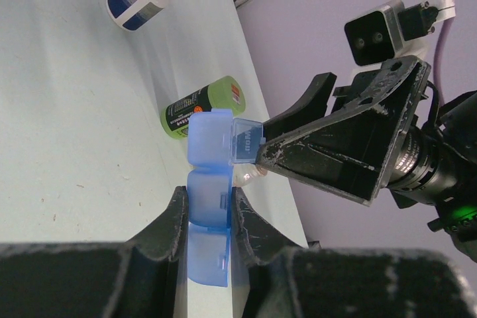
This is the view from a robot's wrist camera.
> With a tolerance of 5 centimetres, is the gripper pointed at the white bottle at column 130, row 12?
No
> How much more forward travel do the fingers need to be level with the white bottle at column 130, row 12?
Roughly 28.6 centimetres
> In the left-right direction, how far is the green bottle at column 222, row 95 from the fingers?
0.8 centimetres to the right
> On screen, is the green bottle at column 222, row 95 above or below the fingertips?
Above
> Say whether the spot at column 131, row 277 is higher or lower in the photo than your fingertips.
Lower
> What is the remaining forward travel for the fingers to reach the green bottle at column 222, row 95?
Roughly 19.3 centimetres
